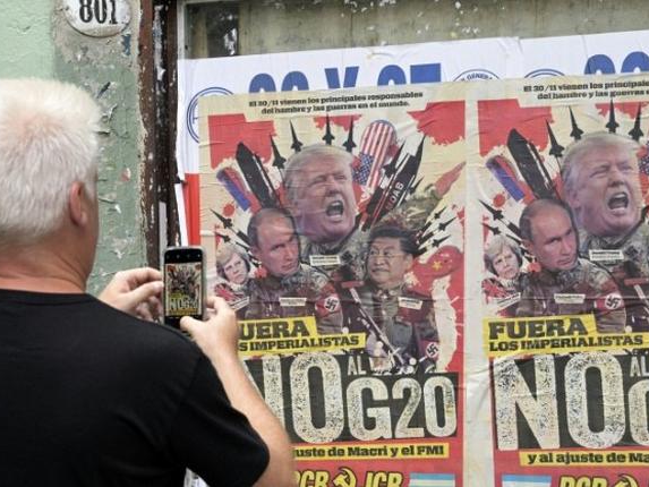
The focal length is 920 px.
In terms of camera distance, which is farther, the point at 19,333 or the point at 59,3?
the point at 59,3

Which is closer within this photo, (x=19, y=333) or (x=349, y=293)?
(x=19, y=333)

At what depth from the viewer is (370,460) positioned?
9.98 feet

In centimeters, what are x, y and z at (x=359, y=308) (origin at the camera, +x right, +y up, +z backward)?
(12, -21, -305)

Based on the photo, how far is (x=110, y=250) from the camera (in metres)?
3.21

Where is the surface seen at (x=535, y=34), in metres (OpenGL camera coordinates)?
(0.67, 0.66, -2.91)

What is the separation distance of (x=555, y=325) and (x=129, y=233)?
1.46 metres

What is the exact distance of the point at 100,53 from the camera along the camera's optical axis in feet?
10.5

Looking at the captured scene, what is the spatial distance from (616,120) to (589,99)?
4.2 inches

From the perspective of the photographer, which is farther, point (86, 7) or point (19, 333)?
point (86, 7)

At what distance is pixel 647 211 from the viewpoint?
111 inches

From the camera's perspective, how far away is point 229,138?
123 inches

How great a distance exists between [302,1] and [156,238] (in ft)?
3.10

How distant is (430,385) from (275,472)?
5.19 feet

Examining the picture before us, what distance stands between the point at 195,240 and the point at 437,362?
92 cm

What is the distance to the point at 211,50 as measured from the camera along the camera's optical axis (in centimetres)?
317

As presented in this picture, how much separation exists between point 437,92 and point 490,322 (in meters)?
0.76

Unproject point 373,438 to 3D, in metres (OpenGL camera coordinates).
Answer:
(0.16, -0.64, -3.04)

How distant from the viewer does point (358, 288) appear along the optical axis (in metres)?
3.05

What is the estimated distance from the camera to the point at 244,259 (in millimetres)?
3132

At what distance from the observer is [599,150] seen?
2853mm
